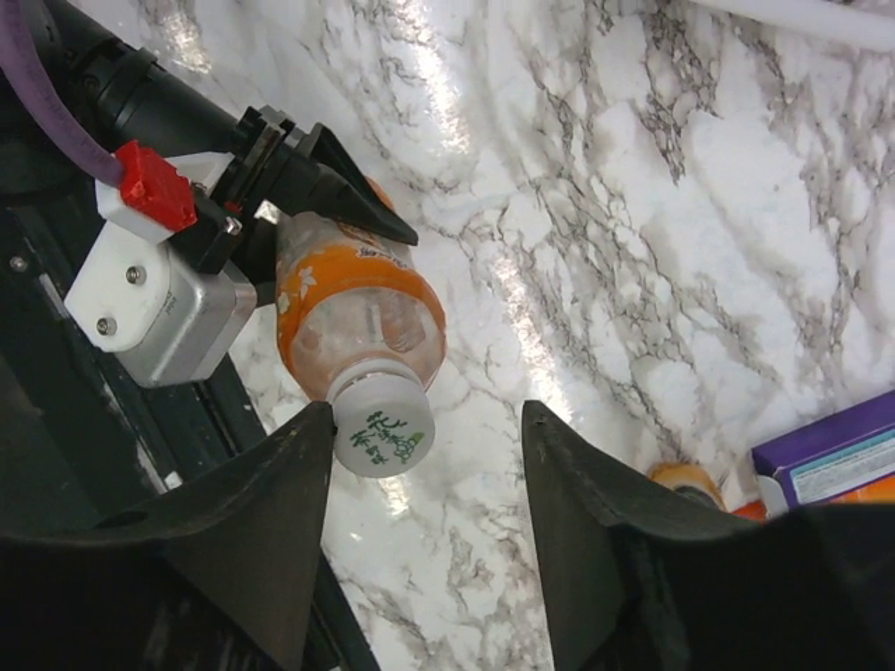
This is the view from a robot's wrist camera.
Given that the purple box @ (x=831, y=457) won't move, must the white cap @ (x=383, y=413) go left or right to reach it?
Answer: Right
Would the fingertips undershoot the purple box @ (x=831, y=457) if the gripper advanced 50 mm? (yes/no)
Answer: Yes
The purple box @ (x=831, y=457) is fixed. To meet it, should the white cap @ (x=383, y=413) go farther from the camera or closer to the camera? Reply with one of those two words.
Answer: Farther
